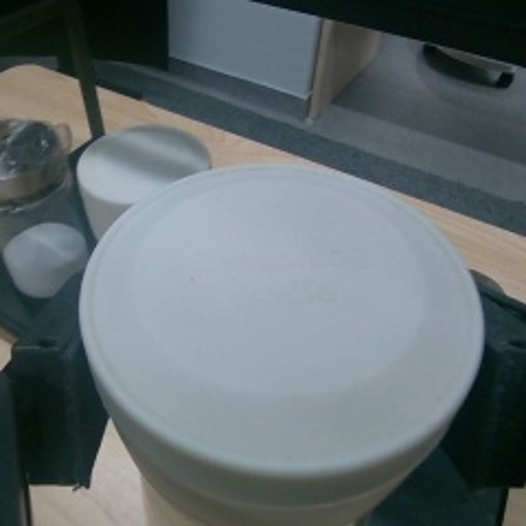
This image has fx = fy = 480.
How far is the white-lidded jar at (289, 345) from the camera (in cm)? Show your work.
Real span ≈ 5.8 cm
Endpoints: (86, 345), (483, 345)
Span in pixels = 483 - 86 = 397 px
Depth = focal length * real span / span in pixels = 480 * 5.8 / 397 = 7.0 cm
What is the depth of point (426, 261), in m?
0.080
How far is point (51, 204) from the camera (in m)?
0.302
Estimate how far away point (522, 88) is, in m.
1.916
